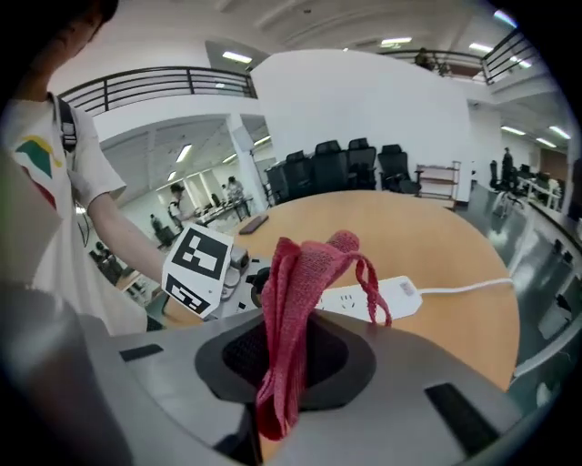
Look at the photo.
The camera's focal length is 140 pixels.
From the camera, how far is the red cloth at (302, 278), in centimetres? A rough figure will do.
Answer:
8 cm
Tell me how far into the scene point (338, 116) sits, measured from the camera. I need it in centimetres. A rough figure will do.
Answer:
195 cm
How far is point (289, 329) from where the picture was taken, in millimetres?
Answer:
75 mm
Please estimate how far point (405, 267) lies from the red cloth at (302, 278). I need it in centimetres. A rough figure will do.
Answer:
26 cm
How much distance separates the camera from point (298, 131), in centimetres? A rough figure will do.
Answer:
250 cm
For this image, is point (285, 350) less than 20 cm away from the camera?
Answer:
yes
